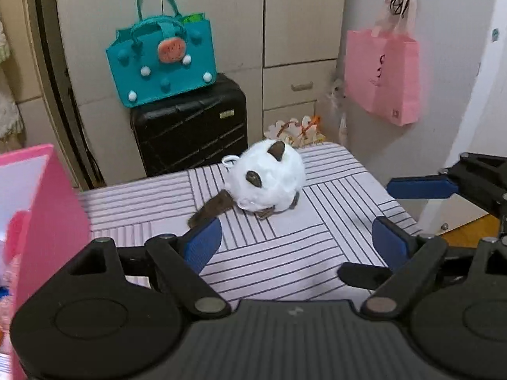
Q1. Between the teal felt bag and the pink tote, what's closest to the camera?
A1. teal felt bag

Q2. From where this photo was taken, how far away is the pink box? Use m. No need to be exact. Just the number.
A2. 0.18

Q3. Looking at the picture, what's the actual width of the round white plush cat? Use m. No need to be exact. Just the number.
A3. 0.08

Q4. Let me know the depth of the round white plush cat. Use m. No need to be exact. Just the number.
A4. 0.28

Q5. Pick the nearer of the striped table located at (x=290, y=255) and the black suitcase.
A5. striped table

